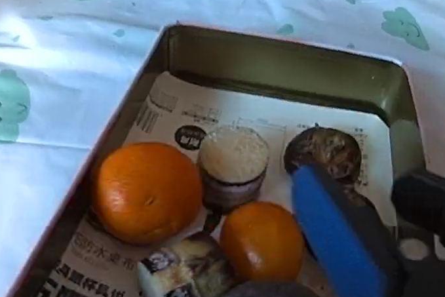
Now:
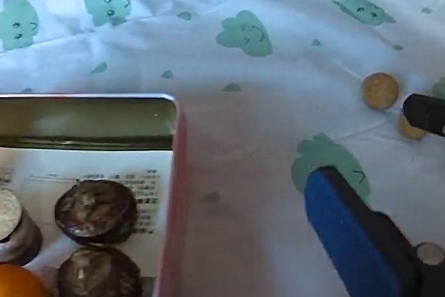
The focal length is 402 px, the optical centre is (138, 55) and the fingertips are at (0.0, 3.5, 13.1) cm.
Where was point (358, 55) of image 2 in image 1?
out of view
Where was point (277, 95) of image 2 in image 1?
[440, 85]
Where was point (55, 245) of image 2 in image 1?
[278, 190]
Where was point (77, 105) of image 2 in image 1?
[297, 56]
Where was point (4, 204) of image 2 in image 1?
[247, 142]
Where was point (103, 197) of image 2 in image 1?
[342, 142]
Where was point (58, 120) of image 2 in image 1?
[271, 67]
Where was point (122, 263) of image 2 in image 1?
[370, 205]
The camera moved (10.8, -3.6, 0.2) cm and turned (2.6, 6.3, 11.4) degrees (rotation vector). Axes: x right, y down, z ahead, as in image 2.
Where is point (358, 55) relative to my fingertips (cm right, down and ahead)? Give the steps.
Match in image 1: out of view, so can't triangulate
Depth ≈ 28.0 cm
Right of the camera ≈ 17.2 cm
Down from the camera ≈ 0.0 cm
From the fingertips = (right, down, depth) - fingertips = (17.2, 0.0, 28.0) - (0.0, 3.5, 13.1) = (17.2, -3.5, 14.9) cm
Would closing now pinch that exact spot? no
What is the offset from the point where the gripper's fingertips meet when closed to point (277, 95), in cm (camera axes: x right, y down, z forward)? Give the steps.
Match in image 1: (440, 85)
Lens distortion: too large to triangulate
Depth ≈ 26.2 cm
Right of the camera ≈ 9.5 cm
Down from the camera ≈ 2.7 cm
From the fingertips = (right, down, depth) - fingertips = (9.5, 2.7, 26.2) - (0.0, 3.5, 13.1) = (9.5, -0.8, 13.1) cm
Would closing now pinch that exact spot? no
